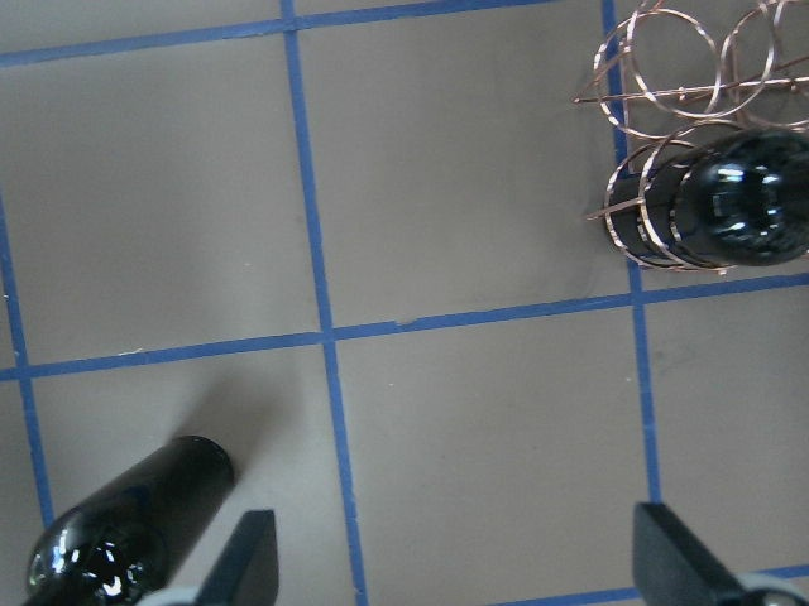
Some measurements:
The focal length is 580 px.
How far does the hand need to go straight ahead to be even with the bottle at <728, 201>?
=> 13.7 cm in the pointing direction.
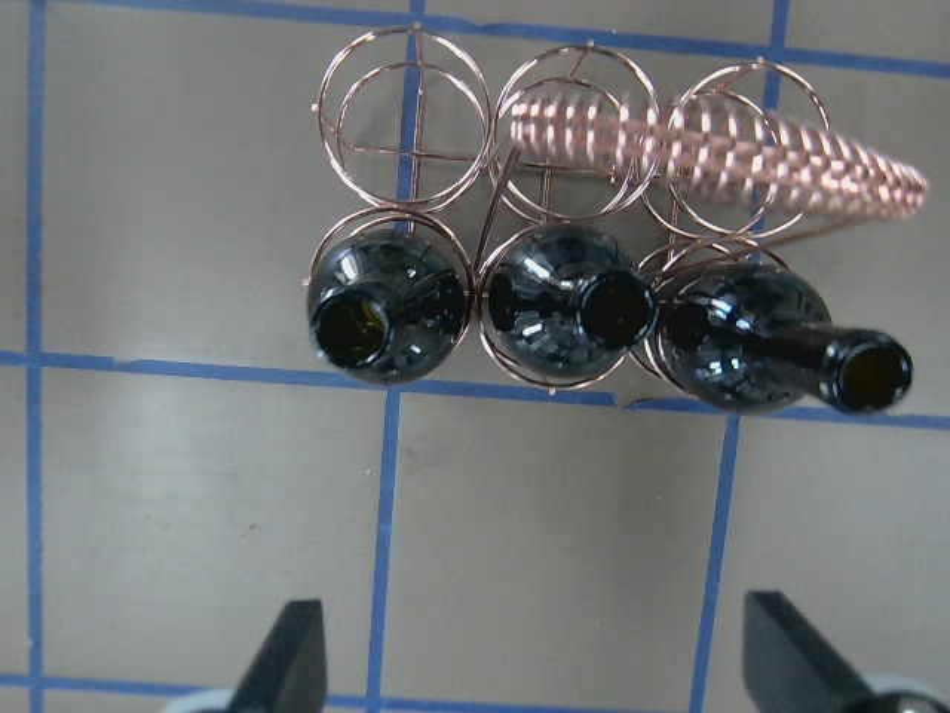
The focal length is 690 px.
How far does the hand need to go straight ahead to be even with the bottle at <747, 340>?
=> 13.7 cm in the pointing direction.
